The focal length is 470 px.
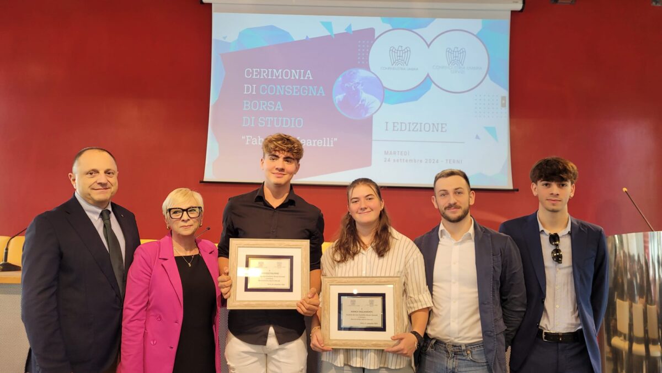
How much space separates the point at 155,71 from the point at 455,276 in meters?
4.46

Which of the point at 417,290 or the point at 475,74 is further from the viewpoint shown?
the point at 475,74

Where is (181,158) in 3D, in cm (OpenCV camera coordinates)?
(-173, -32, 549)

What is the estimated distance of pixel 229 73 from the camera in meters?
5.39

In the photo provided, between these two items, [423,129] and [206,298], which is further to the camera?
[423,129]

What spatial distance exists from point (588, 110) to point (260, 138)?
385 centimetres

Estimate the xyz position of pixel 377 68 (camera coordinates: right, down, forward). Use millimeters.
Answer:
(525, -1346, 5410)

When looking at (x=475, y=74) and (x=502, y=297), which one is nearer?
(x=502, y=297)

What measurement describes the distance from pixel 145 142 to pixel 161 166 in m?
0.34

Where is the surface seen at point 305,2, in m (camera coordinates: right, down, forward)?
(-0.29, -2.10, 5.43)

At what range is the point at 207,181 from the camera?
17.5 ft

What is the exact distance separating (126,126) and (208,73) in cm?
114

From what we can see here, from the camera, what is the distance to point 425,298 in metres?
2.35

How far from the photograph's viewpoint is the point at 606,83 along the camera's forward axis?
5.60m

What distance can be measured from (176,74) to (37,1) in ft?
6.15

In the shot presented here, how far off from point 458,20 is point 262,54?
2.28 metres

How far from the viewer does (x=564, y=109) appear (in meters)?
5.57

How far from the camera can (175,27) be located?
218 inches

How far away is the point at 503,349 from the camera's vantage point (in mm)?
2406

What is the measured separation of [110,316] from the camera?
91.8 inches

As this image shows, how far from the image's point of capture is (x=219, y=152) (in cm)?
534
